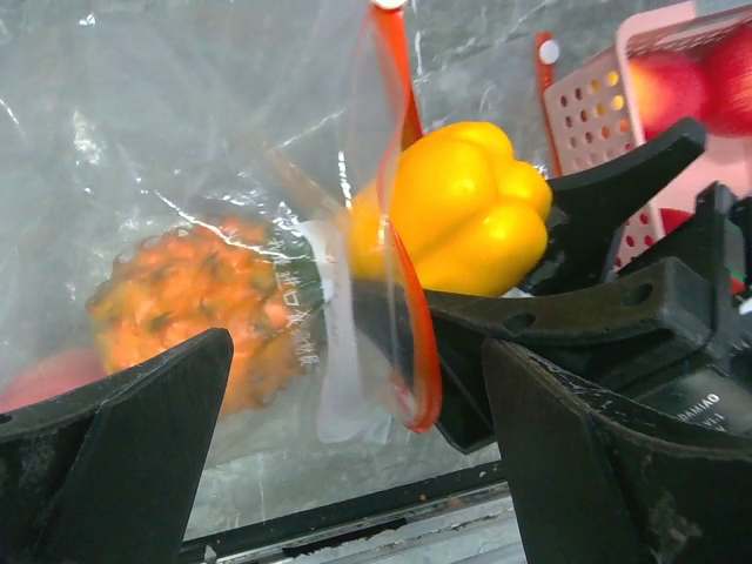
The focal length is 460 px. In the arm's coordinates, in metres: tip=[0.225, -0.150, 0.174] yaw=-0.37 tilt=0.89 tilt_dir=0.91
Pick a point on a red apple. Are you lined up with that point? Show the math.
Red apple: at (726, 64)
Spot straight below the gripper: (301, 308)
Gap right in the image ≈ 0.297 m
Gap up in the image ≈ 0.172 m
Image right, in the arm's axes = (cos(yaw), sin(yaw)) = (cos(-0.37), sin(-0.37)) = (0.932, -0.362)
Image up, in the arm's axes = (-sin(yaw), cos(yaw)) = (0.362, 0.932)
Move = gap right * image right + gap up * image up = 0.297 * (0.932, -0.362) + 0.172 * (0.362, 0.932) = (0.339, 0.053) m
Target = tip + move = (0.225, -0.150) + (0.339, 0.053) = (0.564, -0.097) m
Length of the move = sqrt(0.339^2 + 0.053^2) = 0.343 m
Lined up (within 0.02 m)? 0.343 >= 0.02, so no
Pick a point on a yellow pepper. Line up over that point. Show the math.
Yellow pepper: at (471, 206)
Spot straight below the gripper: (301, 308)
Gap right in the image ≈ 0.031 m
Gap up in the image ≈ 0.044 m
Image right, in the arm's axes = (cos(yaw), sin(yaw)) = (cos(-0.37), sin(-0.37)) = (0.932, -0.362)
Image up, in the arm's axes = (-sin(yaw), cos(yaw)) = (0.362, 0.932)
Move = gap right * image right + gap up * image up = 0.031 * (0.932, -0.362) + 0.044 * (0.362, 0.932) = (0.045, 0.030) m
Target = tip + move = (0.225, -0.150) + (0.045, 0.030) = (0.270, -0.120) m
Length of the move = sqrt(0.045^2 + 0.030^2) = 0.054 m
Lined up already (within 0.02 m)? 0.054 >= 0.02, so no
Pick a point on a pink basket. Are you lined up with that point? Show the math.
Pink basket: at (591, 108)
Spot straight below the gripper: (301, 308)
Gap right in the image ≈ 0.181 m
Gap up in the image ≈ 0.129 m
Image right, in the arm's axes = (cos(yaw), sin(yaw)) = (cos(-0.37), sin(-0.37)) = (0.932, -0.362)
Image up, in the arm's axes = (-sin(yaw), cos(yaw)) = (0.362, 0.932)
Move = gap right * image right + gap up * image up = 0.181 * (0.932, -0.362) + 0.129 * (0.362, 0.932) = (0.215, 0.055) m
Target = tip + move = (0.225, -0.150) + (0.215, 0.055) = (0.440, -0.095) m
Length of the move = sqrt(0.215^2 + 0.055^2) = 0.222 m
Lined up (within 0.02 m)? 0.222 >= 0.02, so no
